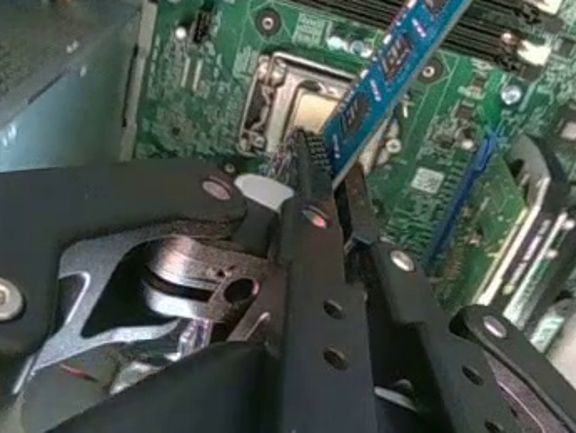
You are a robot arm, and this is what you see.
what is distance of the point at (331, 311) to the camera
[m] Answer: 0.10 m.
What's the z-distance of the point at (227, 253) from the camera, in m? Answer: 0.12 m.
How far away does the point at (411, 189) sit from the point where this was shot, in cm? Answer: 33 cm.
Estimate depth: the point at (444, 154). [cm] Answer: 32 cm.
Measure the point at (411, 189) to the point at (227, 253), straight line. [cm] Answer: 23 cm.
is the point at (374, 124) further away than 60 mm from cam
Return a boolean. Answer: True
